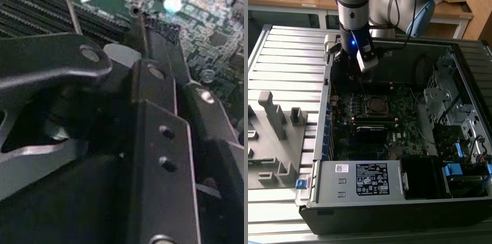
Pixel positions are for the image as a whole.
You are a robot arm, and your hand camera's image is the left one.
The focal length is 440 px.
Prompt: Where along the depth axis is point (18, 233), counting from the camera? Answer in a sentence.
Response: The z-distance from the camera to point (18, 233) is 6.7 cm.

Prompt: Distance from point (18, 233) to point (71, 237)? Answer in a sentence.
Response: Between point (71, 237) and point (18, 233), the distance is 0.9 cm.

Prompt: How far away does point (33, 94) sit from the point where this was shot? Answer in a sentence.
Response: The camera depth at point (33, 94) is 9.9 cm.

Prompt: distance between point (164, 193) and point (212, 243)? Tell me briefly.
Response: Straight-line distance, point (164, 193) to point (212, 243): 1.5 cm.

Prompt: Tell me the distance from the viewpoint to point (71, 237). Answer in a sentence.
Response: Looking through the camera, point (71, 237) is about 7.1 cm away.

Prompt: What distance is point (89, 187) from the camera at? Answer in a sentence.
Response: In camera coordinates, point (89, 187) has a depth of 8.1 cm.

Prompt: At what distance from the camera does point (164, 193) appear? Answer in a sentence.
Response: Seen from the camera, point (164, 193) lies at a depth of 7.7 cm.

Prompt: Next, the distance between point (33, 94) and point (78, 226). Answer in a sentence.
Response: Taking depth into account, point (33, 94) and point (78, 226) are 3.7 cm apart.

